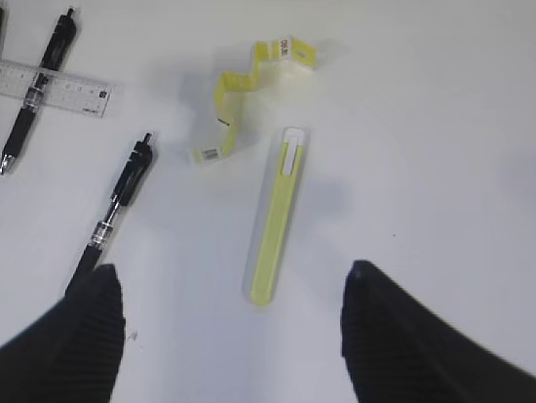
<question>Would cropping away the right half of the photo leave the pen at pixel (63, 33) in it?</question>
<answer>yes</answer>
<question>If this image were rotated 180 degrees, which side of the gripper would the ruler at pixel (83, 96) be on, right or left?</question>
<answer>right</answer>
<question>Which vertical edge of the frame is not the closest one to the ruler at pixel (83, 96), left or right?</question>
<answer>right</answer>
<question>Which way, left or right, should you tell someone standing behind the camera and facing the same way to turn so the pen at pixel (63, 33) is straight ahead?</question>
<answer>left</answer>
